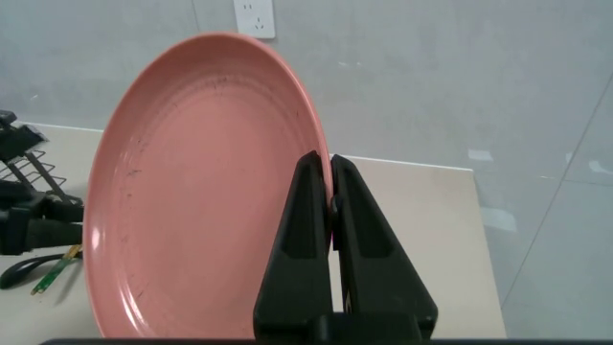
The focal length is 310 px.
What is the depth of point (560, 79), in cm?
51.0
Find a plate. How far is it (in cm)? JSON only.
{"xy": [200, 182], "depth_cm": 17.4}
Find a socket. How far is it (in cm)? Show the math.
Location: (255, 17)
Endpoints: (236, 20), (274, 20)
Apparent span = 274 - 236 = 38 px
True span ≈ 7.4 cm
Distance from the camera = focal length · true span / apparent span = 310 · 7.4 / 38 = 60.4 cm
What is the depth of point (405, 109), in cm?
63.8
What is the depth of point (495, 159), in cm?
62.9
